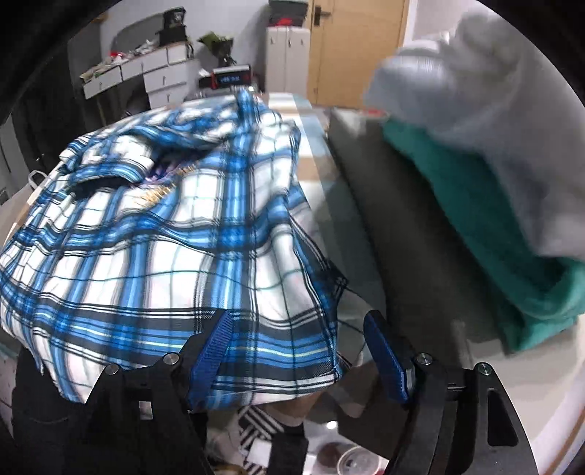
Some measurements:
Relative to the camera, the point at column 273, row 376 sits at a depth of 11.7 cm.
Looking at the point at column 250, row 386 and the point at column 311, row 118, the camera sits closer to the point at column 250, row 386.
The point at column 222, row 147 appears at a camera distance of 22.6 cm.
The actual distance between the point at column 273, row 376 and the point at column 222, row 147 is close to 23.2 cm.
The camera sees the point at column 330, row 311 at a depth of 13.9 cm.
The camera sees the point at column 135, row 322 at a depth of 11.7 cm.
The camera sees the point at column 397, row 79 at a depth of 6.9 cm.
